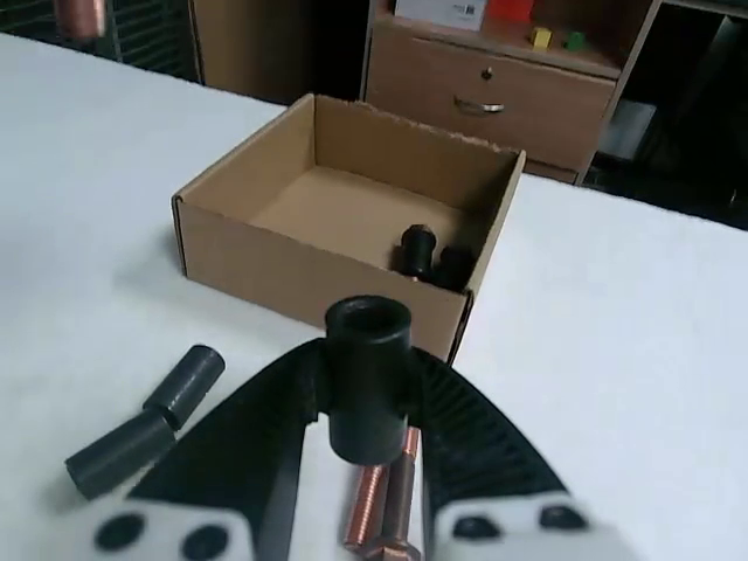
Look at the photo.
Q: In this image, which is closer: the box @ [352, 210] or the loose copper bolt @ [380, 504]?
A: The loose copper bolt.
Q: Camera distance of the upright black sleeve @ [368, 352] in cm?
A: 11.6 cm.
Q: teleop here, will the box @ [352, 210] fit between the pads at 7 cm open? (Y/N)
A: N.
